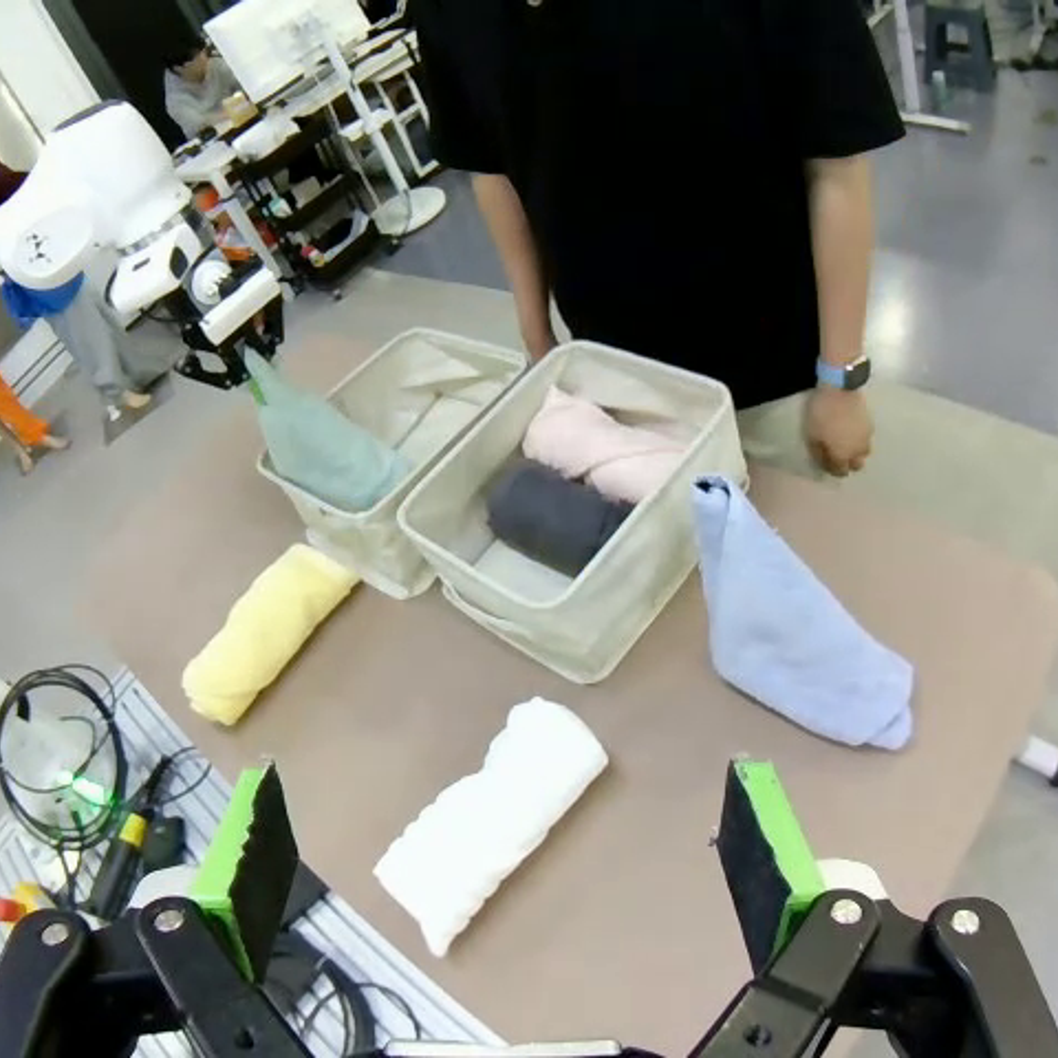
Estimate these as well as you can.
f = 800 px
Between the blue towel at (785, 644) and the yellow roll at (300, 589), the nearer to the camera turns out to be the blue towel.
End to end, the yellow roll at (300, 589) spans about 22.0 cm.
